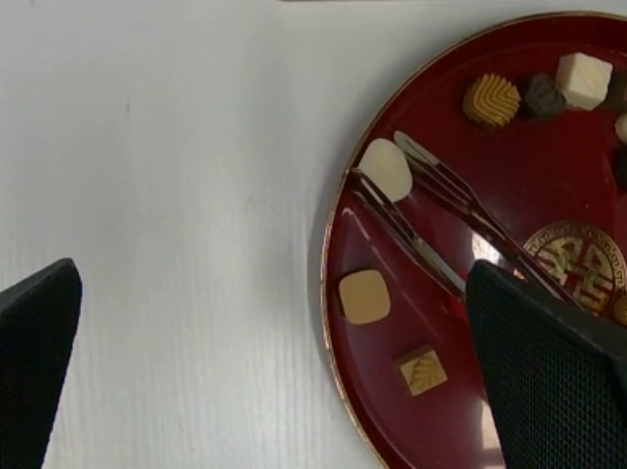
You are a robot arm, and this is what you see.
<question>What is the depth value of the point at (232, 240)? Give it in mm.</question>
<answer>Its depth is about 343 mm.</answer>
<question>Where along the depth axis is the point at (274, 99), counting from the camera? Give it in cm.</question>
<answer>The point at (274, 99) sits about 34.8 cm away.</answer>
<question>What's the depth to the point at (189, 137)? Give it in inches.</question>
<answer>Around 13.4 in.</answer>
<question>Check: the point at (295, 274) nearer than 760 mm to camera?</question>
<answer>yes</answer>
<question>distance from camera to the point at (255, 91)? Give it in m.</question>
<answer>Around 0.346 m.</answer>
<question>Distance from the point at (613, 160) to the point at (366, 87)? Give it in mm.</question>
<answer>Roughly 152 mm in a straight line.</answer>
